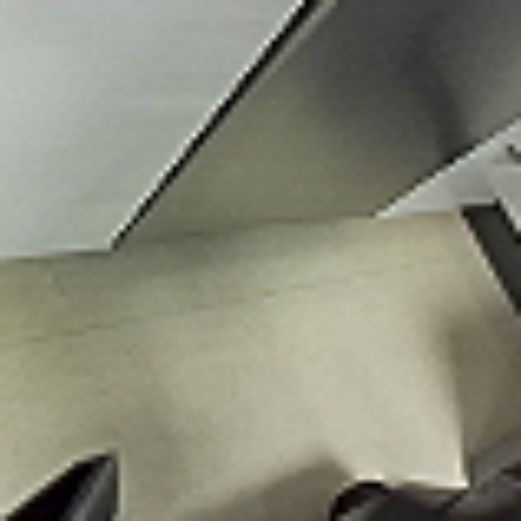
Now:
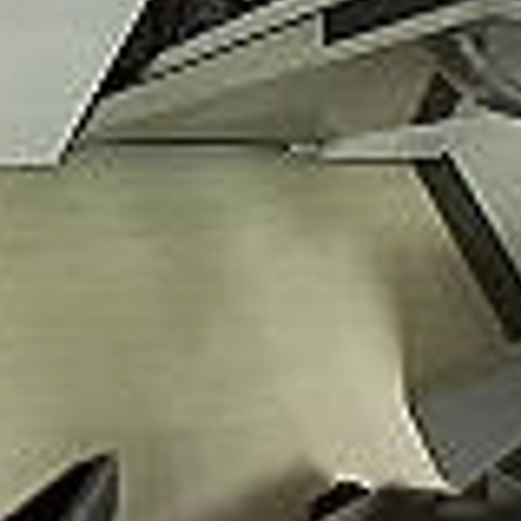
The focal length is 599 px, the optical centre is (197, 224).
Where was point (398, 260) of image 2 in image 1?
[450, 316]
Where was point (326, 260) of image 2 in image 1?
[377, 321]
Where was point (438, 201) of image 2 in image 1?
[491, 254]
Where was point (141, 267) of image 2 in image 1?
[192, 341]
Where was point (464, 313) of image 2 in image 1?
out of view
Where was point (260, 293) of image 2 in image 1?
[313, 361]
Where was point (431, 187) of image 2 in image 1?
[484, 241]
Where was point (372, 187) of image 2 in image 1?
[418, 240]
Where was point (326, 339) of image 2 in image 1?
[383, 407]
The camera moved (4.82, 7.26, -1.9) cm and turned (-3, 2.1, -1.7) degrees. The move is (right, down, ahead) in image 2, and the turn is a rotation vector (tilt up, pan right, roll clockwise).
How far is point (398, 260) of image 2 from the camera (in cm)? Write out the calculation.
Match in image 1: (450, 316)
Lens distortion: small
With the camera's turn undone = (450, 316) rotated by (3, -2.1, 1.7) degrees = (421, 290)
Disparity in y = 290 - 260 = 30 px
Pixels from centre = 290 - 224 = 66 px
Depth = (focal length * move down - pixels from centre * move ahead) / disparity = (599 * 7.26 - 66 * (-1.9)) / 30 = (4348.74 - (-125.4)) / 30 = 4474.14 / 30 = 149.1 cm
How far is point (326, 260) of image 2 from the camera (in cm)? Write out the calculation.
Match in image 1: (377, 321)
Lens distortion: small
With the camera's turn undone = (377, 321) rotated by (3, -2.1, 1.7) degrees = (350, 293)
Disparity in y = 293 - 260 = 33 px
Pixels from centre = 293 - 224 = 69 px
Depth = (focal length * move down - pixels from centre * move ahead) / disparity = (599 * 7.26 - 69 * (-1.9)) / 33 = (4348.74 - (-131.1)) / 33 = 4479.84 / 33 = 135.8 cm
